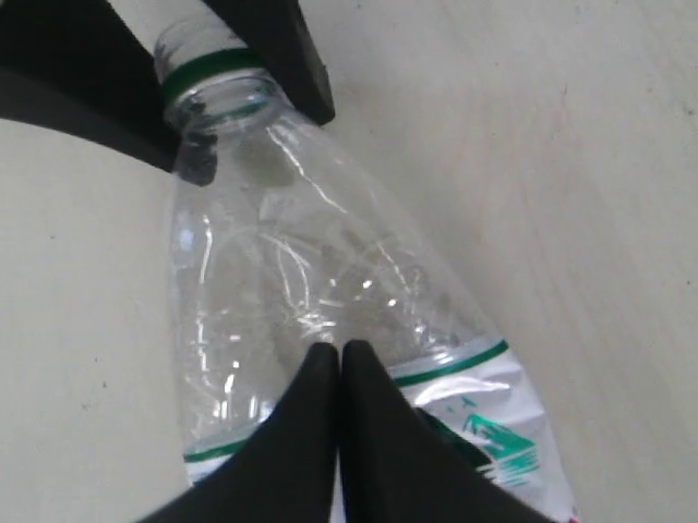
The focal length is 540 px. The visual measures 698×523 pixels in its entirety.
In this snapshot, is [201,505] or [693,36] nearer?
[201,505]

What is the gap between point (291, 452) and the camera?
0.249 feet

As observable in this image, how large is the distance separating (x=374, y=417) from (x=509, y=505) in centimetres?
2.7

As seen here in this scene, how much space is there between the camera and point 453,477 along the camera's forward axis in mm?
69

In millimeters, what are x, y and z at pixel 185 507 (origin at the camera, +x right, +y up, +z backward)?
(-19, -31, -63)

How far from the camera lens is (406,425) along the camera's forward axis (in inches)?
3.26

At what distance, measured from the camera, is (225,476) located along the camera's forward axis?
0.230 ft

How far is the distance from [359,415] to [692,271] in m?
0.096

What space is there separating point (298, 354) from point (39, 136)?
0.397ft

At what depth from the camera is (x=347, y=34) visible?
0.159m

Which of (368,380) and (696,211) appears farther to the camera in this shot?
(696,211)

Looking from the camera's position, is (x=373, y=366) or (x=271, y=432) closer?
(x=271, y=432)

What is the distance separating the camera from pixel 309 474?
0.231 ft

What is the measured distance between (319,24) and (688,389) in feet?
0.457

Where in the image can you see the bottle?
(296, 251)

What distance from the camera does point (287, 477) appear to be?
0.069 meters

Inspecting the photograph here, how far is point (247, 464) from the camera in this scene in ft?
0.239

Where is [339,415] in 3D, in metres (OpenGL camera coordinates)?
(-0.001, -0.032, -0.098)
